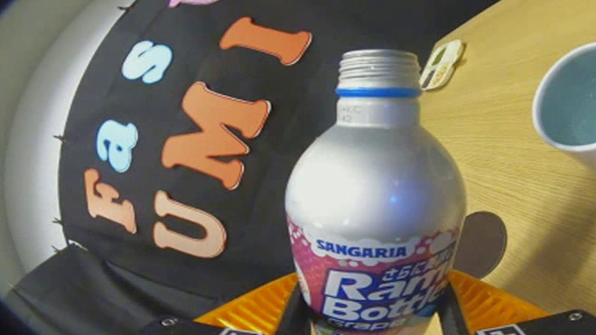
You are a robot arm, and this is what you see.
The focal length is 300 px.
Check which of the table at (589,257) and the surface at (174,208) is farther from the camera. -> the surface at (174,208)
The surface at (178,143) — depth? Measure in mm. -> 801 mm
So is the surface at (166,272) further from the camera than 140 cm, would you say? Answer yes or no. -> no
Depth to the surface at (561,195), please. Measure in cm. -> 13.3 cm
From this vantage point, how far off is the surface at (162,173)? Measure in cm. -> 83.2 cm
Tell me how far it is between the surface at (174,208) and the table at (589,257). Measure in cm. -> 94.1 cm
